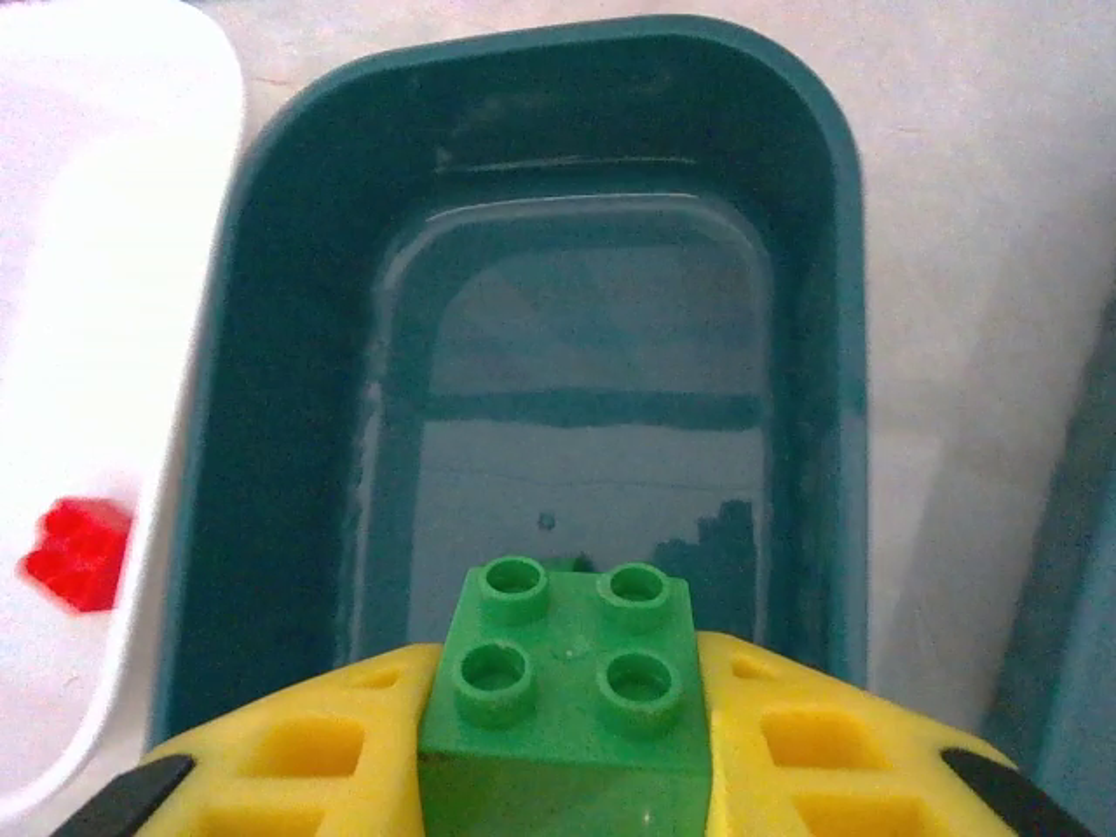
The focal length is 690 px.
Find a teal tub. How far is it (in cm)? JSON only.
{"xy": [536, 309], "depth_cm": 22.8}
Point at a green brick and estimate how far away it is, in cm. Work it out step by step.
Location: (564, 722)
Endpoints: (431, 696), (701, 696)
Size in pixels = 701 − 431 = 270 px
Real size ≈ 2.9 cm
Depth = focal length × real size / size in pixels = 690 × 2.9 / 270 = 7.4 cm
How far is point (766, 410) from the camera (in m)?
0.20
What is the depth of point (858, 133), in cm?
21.1
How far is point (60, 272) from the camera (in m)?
0.29
